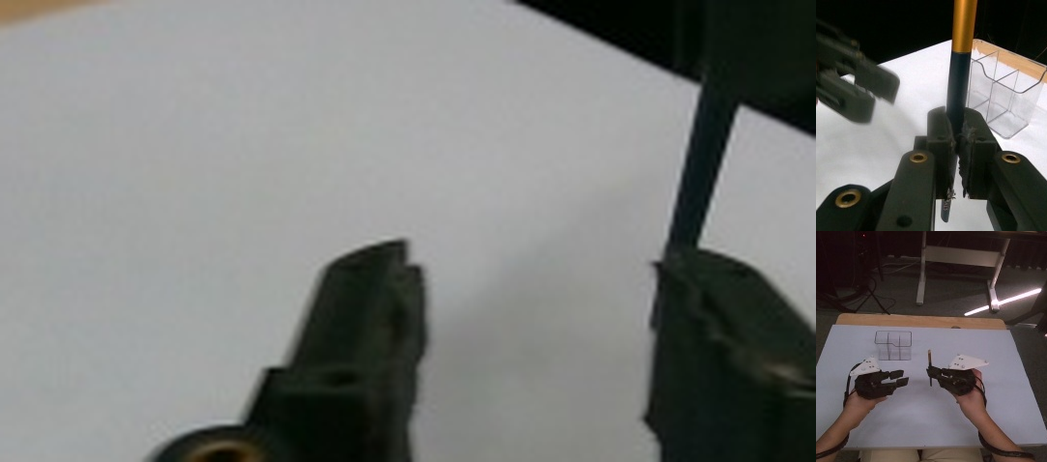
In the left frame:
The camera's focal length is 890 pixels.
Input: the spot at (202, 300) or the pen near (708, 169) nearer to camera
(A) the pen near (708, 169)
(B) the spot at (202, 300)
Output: (A)
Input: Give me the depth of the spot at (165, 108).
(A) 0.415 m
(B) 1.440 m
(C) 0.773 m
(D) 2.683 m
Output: (A)
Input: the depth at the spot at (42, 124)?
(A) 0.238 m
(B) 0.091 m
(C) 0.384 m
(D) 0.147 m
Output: (C)
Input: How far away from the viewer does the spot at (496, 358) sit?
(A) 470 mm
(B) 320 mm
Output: (B)
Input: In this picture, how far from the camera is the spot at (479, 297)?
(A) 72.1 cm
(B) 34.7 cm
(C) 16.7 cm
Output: (B)
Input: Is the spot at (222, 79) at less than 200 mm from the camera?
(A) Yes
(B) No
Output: (B)
